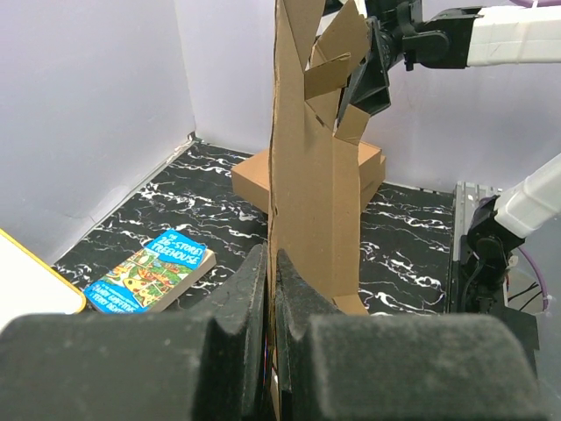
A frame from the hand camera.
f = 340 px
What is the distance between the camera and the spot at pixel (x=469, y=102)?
700 mm
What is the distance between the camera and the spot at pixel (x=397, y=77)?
721 mm
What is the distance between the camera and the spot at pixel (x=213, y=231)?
720 mm
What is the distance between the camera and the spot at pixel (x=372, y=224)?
727 mm
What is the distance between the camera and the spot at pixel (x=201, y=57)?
904 mm
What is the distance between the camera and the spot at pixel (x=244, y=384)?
58 mm
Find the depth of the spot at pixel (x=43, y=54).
597 mm
